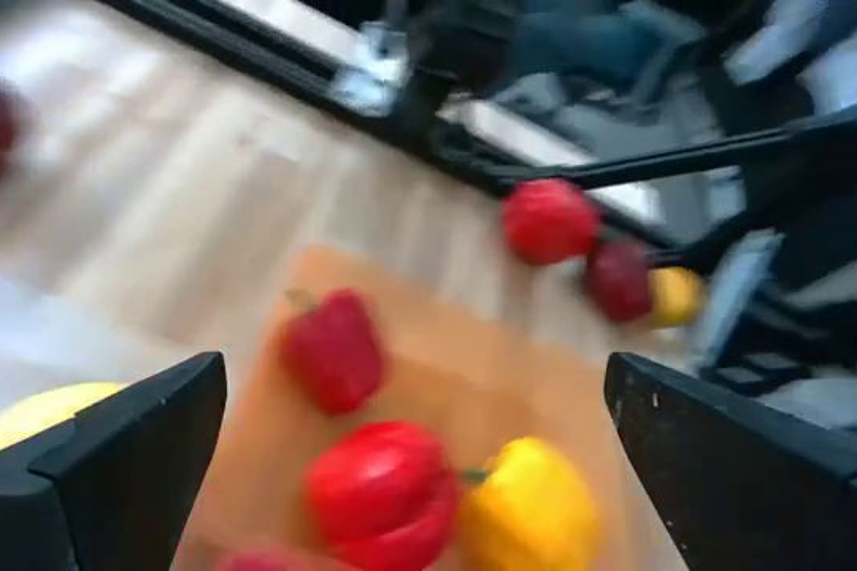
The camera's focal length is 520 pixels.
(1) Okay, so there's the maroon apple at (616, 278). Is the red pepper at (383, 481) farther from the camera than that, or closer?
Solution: closer
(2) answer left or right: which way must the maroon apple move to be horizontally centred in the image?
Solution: left
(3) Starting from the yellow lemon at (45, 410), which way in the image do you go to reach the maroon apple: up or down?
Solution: up
